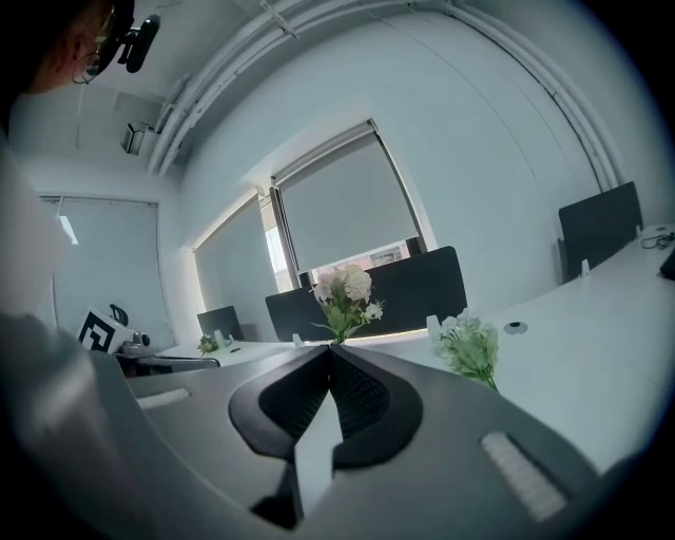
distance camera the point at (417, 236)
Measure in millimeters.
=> 683 mm
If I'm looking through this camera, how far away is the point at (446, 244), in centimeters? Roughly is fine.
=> 48 cm
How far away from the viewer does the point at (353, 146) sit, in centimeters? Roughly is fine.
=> 75 cm
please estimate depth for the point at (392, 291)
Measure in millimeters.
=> 485 mm
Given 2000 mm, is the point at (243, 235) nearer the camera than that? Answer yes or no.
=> yes
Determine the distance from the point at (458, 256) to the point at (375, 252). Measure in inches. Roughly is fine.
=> 15 in
